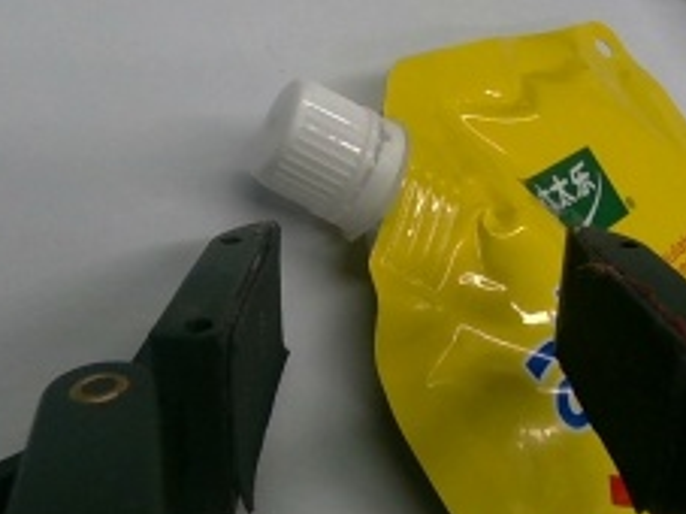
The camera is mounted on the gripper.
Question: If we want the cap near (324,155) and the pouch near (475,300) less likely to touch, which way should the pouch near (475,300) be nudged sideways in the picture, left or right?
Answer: Right.

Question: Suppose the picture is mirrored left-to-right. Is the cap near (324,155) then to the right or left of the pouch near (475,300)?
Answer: Right.

